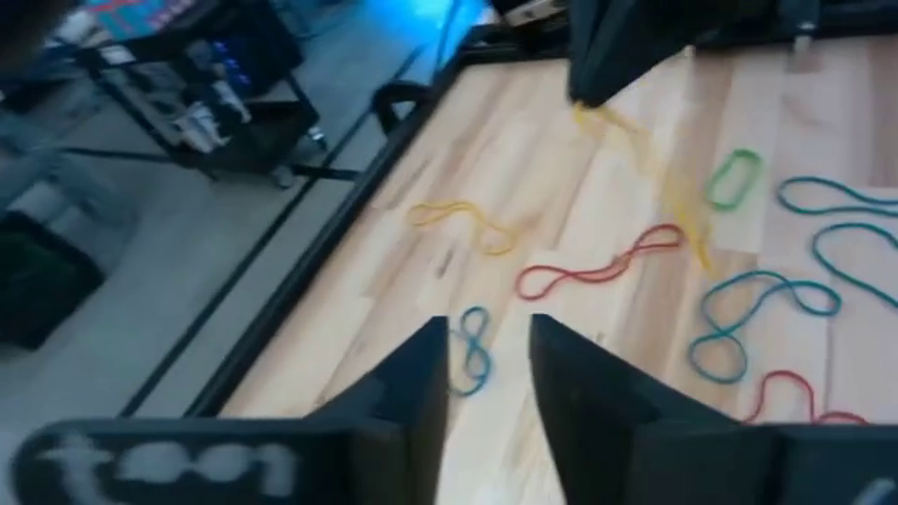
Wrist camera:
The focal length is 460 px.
1. Along the approach direction, how far must the gripper still advance to reach the teal figure-eight at (470, 348)? (Unit: centimetres)
23.5
2. How far is the teal figure-eight at (470, 348) displaced vertically from the end effector's aim, in the end effector frame? (Unit: centimetres)
down 14.6
